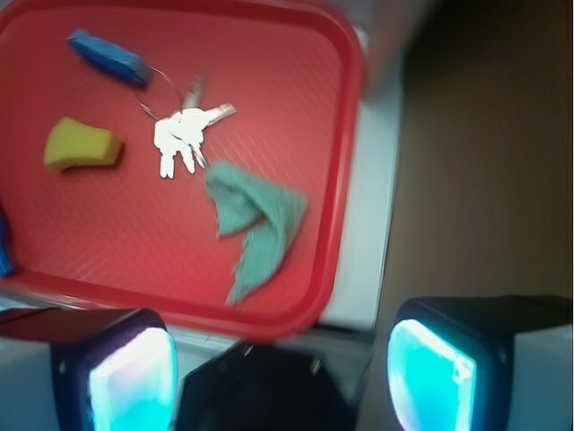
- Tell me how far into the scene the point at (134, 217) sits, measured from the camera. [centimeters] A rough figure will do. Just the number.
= 27
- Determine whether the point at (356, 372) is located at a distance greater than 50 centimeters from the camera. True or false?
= False
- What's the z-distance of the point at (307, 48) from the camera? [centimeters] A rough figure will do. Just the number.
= 28
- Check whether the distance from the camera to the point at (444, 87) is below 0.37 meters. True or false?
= True
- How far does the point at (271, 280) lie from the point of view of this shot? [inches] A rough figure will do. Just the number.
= 11
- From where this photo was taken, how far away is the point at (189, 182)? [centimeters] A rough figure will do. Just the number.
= 27
